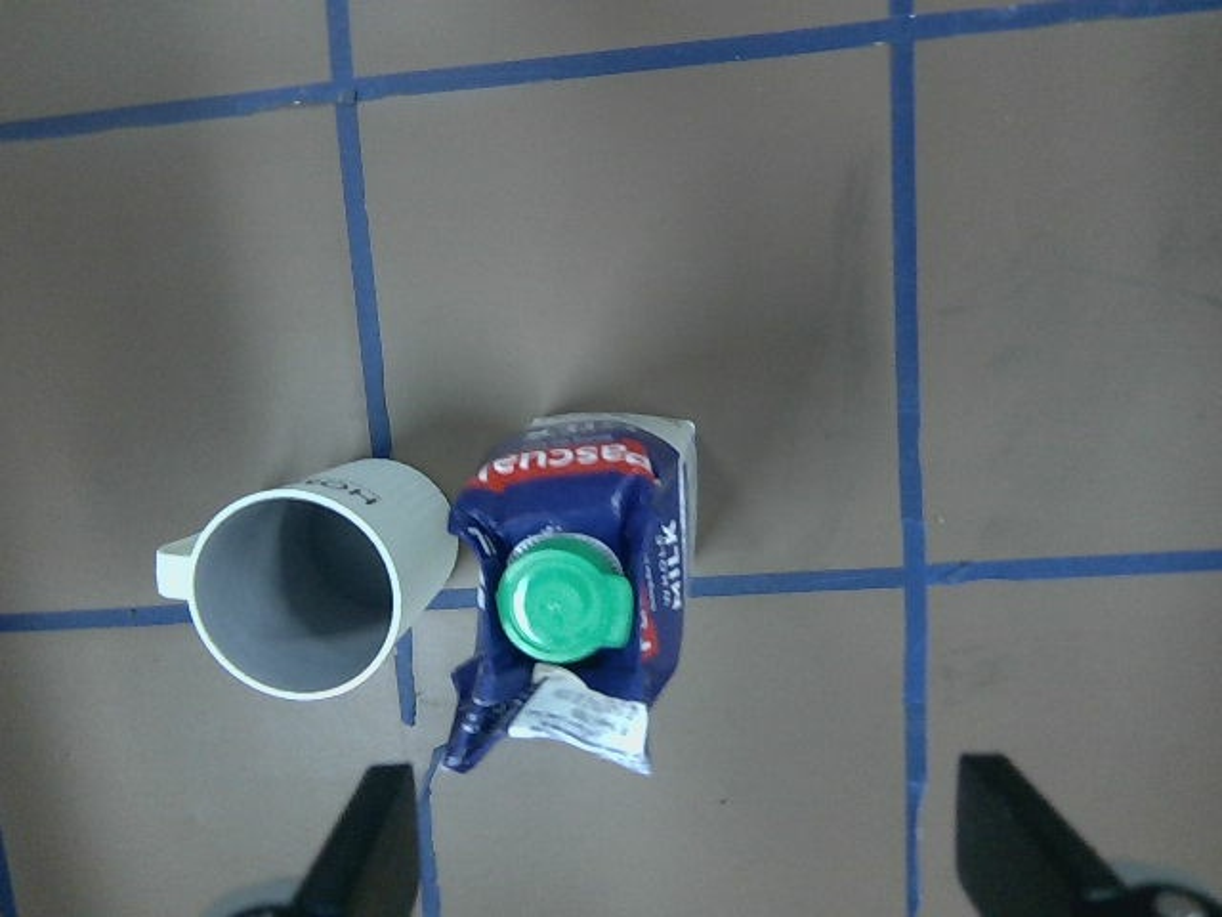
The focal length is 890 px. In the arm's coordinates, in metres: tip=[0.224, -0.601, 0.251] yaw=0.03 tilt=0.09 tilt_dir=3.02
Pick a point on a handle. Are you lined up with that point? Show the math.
Handle: pixel (176, 568)
Where the gripper would land: (687, 634)
Error right in the picture ≈ -0.201 m
Error up in the picture ≈ 0.000 m
Picture right, in the arm's axes = (cos(yaw), sin(yaw)) = (cos(0.03), sin(0.03)) = (1.000, 0.030)
Picture up, in the arm's axes = (-sin(yaw), cos(yaw)) = (-0.030, 1.000)
Move = error right × picture right + error up × picture up = -0.201 × (1.000, 0.030) + 0.000 × (-0.030, 1.000) = (-0.201, -0.006) m
New position = tip + move = (0.224, -0.601) + (-0.201, -0.006) = (0.023, -0.607) m
Length of the move = √((-0.201)² + (-0.006)²) = 0.201 m
Lined up (within 0.02 m)? 0.201 ≥ 0.02, so no
